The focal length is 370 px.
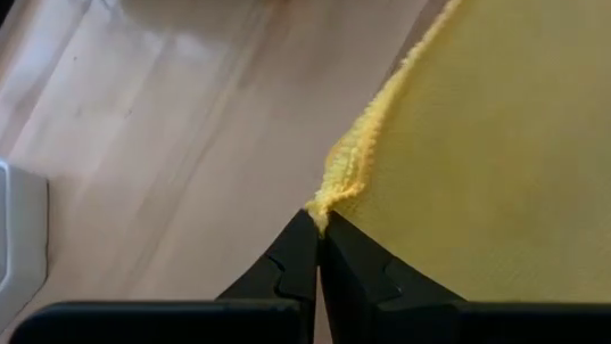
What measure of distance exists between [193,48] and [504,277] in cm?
19.3

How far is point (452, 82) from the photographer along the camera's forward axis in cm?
14.3

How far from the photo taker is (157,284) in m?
0.19

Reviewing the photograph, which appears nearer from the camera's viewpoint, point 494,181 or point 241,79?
point 494,181

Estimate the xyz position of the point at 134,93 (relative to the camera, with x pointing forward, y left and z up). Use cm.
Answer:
(22.5, 10.8, 4.9)

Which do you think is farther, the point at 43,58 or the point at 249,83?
the point at 43,58

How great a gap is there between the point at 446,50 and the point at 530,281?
0.09 m

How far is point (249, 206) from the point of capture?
0.18 metres

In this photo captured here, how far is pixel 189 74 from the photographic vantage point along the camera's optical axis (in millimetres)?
212

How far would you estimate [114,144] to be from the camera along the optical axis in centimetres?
22.4

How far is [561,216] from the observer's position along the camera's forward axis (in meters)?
0.13

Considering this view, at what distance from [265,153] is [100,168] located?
0.12 metres

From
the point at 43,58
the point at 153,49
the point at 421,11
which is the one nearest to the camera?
the point at 421,11

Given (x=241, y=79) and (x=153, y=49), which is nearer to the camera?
(x=241, y=79)

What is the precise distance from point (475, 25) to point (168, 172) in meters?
0.17

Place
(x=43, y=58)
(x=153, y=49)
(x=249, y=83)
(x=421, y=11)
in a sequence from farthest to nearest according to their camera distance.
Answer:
(x=43, y=58) > (x=153, y=49) > (x=249, y=83) > (x=421, y=11)

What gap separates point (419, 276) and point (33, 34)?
341 millimetres

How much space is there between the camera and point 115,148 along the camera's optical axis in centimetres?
22.3

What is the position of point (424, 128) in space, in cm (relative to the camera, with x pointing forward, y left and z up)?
(14.1, -4.5, 1.7)

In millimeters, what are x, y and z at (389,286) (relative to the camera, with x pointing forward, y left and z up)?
(63, -14, -19)

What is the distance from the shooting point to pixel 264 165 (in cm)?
18.4

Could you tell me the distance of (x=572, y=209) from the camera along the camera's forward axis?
0.422ft

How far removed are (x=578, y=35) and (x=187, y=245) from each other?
0.632 ft
